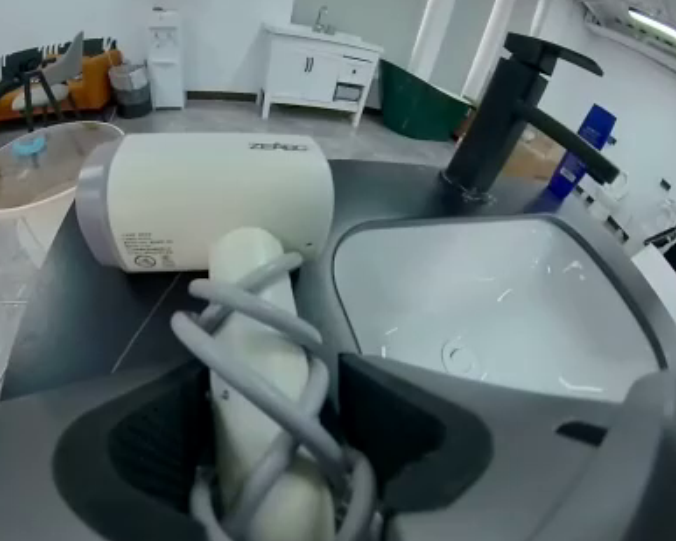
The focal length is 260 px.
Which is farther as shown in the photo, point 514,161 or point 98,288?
point 514,161

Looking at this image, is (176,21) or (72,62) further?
(176,21)

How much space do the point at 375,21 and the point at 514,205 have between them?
289.6 cm

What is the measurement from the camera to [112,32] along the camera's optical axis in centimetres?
111.7

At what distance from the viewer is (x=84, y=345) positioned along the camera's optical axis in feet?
0.28

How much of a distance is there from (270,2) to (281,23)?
209 mm

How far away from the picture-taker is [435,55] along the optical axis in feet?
7.91

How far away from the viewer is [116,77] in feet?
3.79

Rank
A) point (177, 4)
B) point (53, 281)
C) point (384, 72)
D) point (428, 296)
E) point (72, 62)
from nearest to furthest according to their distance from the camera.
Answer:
1. point (53, 281)
2. point (428, 296)
3. point (72, 62)
4. point (177, 4)
5. point (384, 72)

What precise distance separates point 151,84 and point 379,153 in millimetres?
1996

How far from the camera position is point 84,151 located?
65.0cm

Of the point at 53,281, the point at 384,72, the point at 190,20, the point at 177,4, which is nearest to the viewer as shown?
the point at 53,281

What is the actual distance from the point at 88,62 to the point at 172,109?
0.81 metres

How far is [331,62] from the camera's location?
180.2cm

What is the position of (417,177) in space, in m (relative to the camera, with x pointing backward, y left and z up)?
(-0.273, -0.087, 0.095)

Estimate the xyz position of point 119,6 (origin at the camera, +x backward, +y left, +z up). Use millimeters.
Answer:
(-986, 1600, 2091)

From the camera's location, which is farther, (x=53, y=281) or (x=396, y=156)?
(x=396, y=156)

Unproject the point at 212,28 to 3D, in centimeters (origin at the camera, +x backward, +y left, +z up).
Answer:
(-149.6, 94.7, 203.2)

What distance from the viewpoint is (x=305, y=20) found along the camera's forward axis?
1771 mm

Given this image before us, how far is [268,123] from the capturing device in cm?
191.4

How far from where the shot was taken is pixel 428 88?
2105 mm

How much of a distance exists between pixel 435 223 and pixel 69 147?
120.9cm

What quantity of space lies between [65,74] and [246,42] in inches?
61.60
